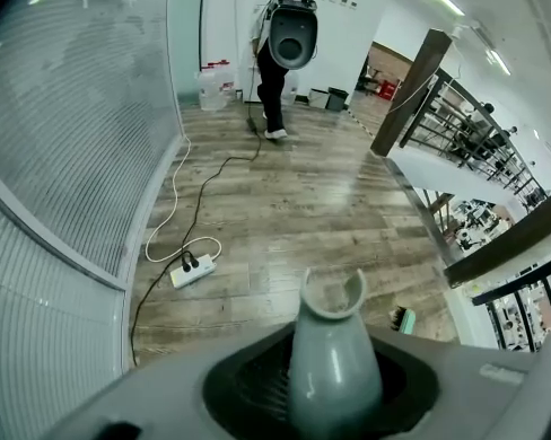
Which has the larger depth value, the surface at (313, 103) or the person at (271, 93)? -> surface at (313, 103)
Which has the larger depth value, the surface at (213, 135) or the surface at (248, 108)? -> surface at (248, 108)
Which has the larger depth value, the surface at (403, 163) or the surface at (350, 245)? -> surface at (403, 163)
